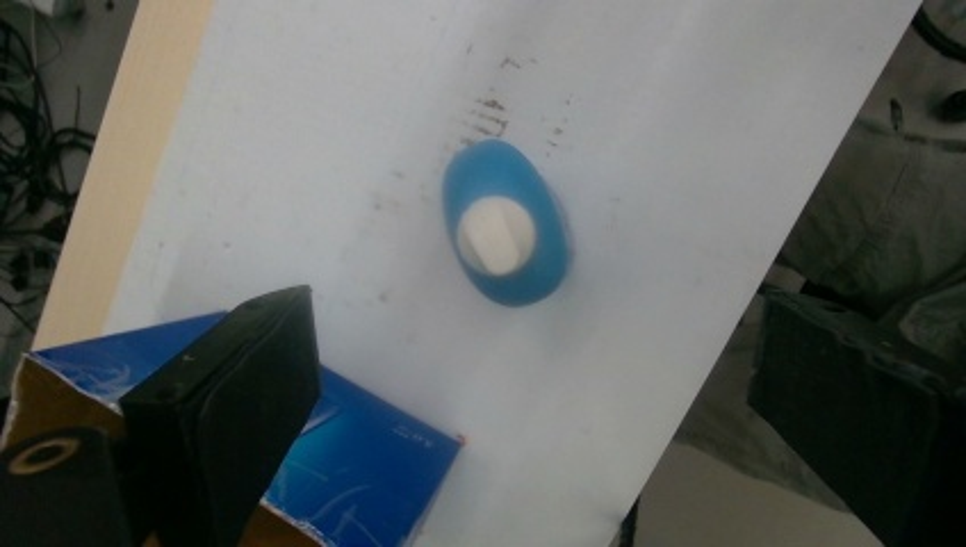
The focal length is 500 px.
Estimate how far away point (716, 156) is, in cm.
35.7
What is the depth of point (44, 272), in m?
1.277
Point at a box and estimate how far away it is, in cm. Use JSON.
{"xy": [349, 495], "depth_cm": 29.6}
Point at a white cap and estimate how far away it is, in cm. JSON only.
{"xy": [495, 231], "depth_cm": 19.9}
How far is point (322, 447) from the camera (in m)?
0.326
